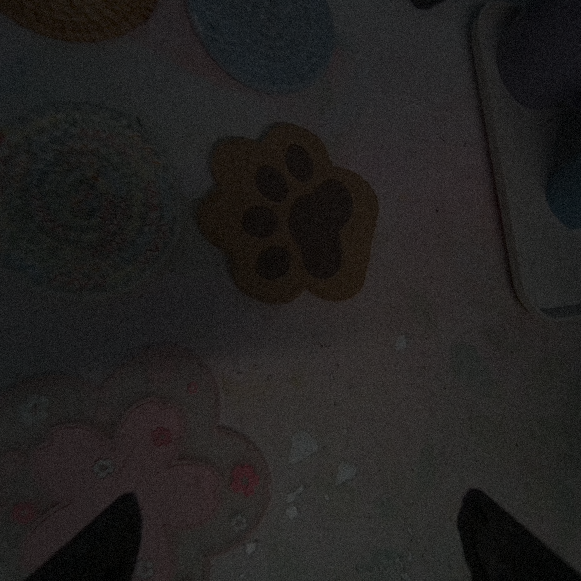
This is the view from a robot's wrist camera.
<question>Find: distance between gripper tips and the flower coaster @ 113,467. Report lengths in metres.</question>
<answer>That's about 0.136 meters.</answer>
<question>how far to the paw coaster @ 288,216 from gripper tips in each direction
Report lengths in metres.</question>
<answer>0.005 meters left, 0.044 meters up and 0.165 meters forward, gripper frame.</answer>
